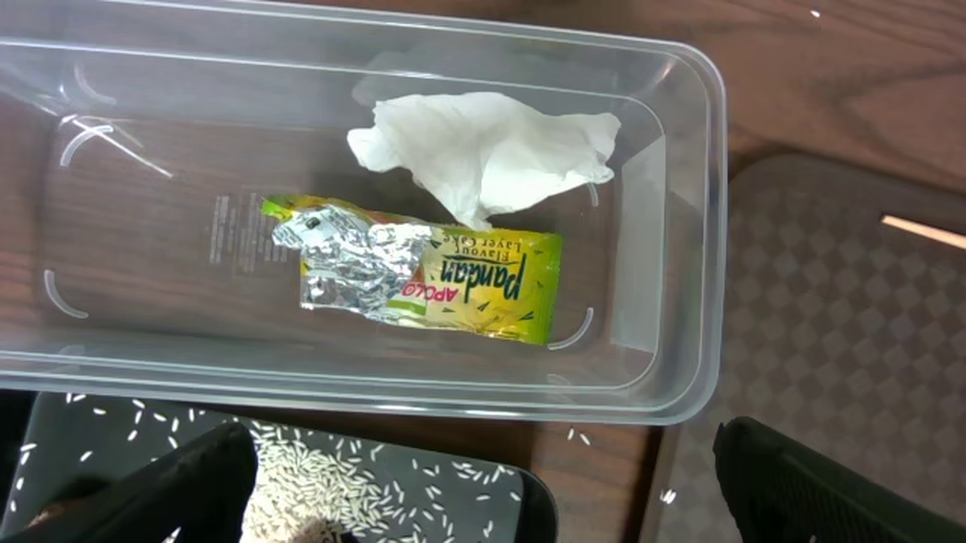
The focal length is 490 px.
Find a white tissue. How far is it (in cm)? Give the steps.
Pixel: (494, 156)
Edges: (347, 136), (603, 182)
Apparent span = √((603 − 347)² + (182 − 136)²) = 260 px
Real span ≈ 11.4 cm
Depth = focal length × real span ÷ apparent span = 490 × 11.4 ÷ 260 = 21.5 cm
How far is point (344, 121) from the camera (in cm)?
25.6
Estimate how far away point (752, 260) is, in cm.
26.5
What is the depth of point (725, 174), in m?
0.168
